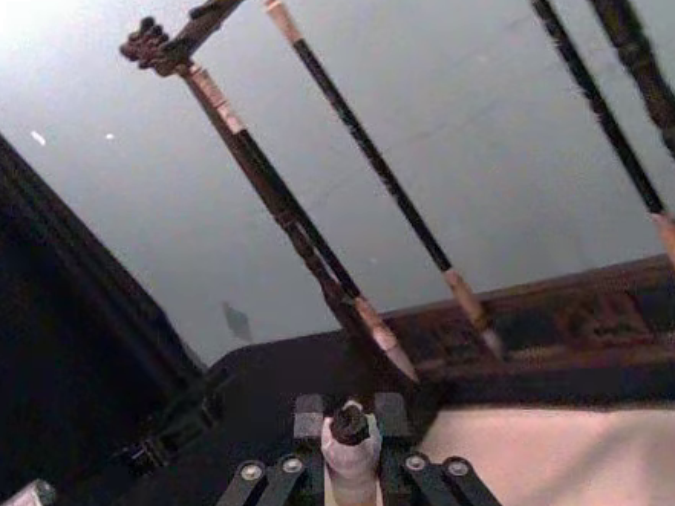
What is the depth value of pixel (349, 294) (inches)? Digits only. 16.5
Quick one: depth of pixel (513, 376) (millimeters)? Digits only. 467
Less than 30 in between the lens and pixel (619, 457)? Yes.
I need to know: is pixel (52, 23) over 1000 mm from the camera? No.
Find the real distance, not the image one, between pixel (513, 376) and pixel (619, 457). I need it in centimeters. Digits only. 12.4
